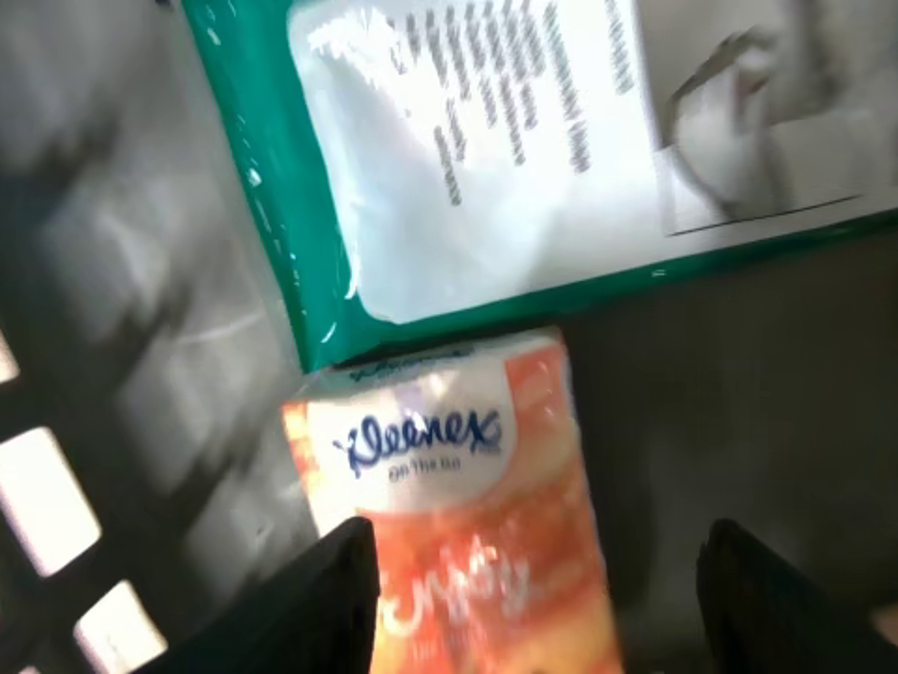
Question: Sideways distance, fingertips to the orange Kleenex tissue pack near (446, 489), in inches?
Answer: left 0.6 in

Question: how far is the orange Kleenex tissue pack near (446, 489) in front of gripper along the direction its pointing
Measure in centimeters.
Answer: 1.3 cm

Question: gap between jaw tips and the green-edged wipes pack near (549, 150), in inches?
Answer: 2.7 in

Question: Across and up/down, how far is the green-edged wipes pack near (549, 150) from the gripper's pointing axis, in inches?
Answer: right 0.1 in, then up 2.1 in

